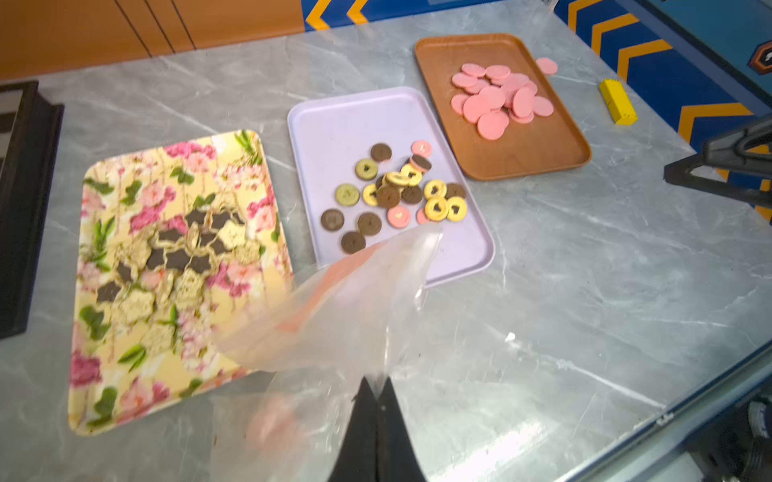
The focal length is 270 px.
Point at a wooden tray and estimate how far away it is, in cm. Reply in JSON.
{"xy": [543, 146], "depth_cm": 42.9}
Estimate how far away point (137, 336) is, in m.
0.273
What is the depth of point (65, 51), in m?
0.425
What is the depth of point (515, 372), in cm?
29.3
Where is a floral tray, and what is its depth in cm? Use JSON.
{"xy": [183, 243], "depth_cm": 31.1}
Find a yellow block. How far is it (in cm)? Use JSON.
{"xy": [612, 91], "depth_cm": 48.2}
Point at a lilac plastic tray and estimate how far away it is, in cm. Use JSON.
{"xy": [336, 127], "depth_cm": 41.4}
